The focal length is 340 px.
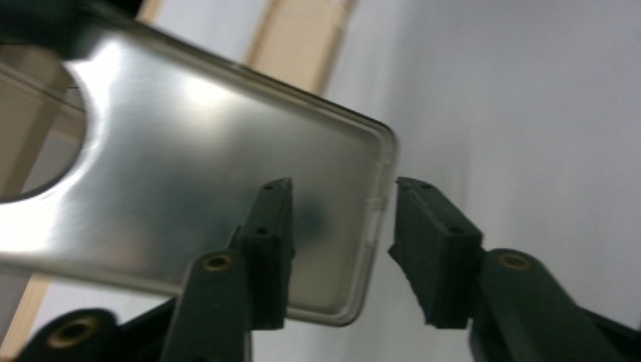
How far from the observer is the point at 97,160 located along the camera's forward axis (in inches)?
4.26

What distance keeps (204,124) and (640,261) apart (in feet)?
0.581

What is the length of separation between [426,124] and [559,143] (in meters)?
0.066

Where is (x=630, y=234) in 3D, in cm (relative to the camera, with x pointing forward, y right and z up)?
(14.2, 12.8, -2.2)

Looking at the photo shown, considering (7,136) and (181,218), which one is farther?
(7,136)

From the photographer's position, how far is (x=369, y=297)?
18.5 cm

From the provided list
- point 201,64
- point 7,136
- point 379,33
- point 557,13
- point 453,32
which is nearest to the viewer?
point 201,64

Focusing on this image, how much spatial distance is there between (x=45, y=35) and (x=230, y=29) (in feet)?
0.846

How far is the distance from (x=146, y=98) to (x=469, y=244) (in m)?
0.103

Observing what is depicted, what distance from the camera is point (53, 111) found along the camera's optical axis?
1393 mm

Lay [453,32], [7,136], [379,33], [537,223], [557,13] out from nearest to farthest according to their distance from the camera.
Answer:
[537,223] < [557,13] < [453,32] < [379,33] < [7,136]

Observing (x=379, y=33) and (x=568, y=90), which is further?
(x=379, y=33)

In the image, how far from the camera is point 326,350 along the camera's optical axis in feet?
0.613

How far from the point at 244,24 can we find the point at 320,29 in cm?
9.4

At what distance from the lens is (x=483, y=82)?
19.4 centimetres

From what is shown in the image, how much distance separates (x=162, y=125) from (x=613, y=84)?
0.655ft

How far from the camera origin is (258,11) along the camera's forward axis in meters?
0.318

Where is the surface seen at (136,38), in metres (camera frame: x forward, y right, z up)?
(0.102, -0.055, 0.043)

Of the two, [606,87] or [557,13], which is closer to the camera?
[606,87]

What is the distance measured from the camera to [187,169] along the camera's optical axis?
12.0 cm

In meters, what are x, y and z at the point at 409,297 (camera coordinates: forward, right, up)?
(0.175, 0.045, -0.060)

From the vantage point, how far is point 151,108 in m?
0.111

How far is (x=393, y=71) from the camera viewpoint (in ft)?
0.738
